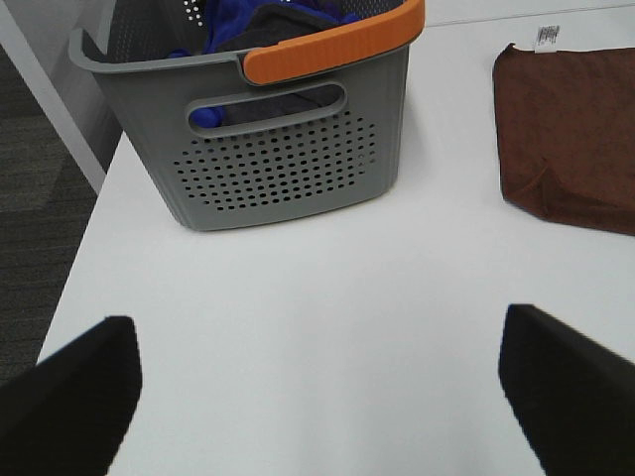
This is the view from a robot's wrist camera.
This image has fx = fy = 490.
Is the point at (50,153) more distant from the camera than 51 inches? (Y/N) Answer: Y
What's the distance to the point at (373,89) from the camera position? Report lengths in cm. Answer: About 37.8 centimeters.
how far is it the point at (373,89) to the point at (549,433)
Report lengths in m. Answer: About 0.312 meters, straight-line.
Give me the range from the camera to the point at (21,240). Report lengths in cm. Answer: The point at (21,240) sits about 143.5 centimeters away.
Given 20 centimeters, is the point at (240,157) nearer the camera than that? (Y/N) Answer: N
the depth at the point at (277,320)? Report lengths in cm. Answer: 40.9 centimeters, roughly.
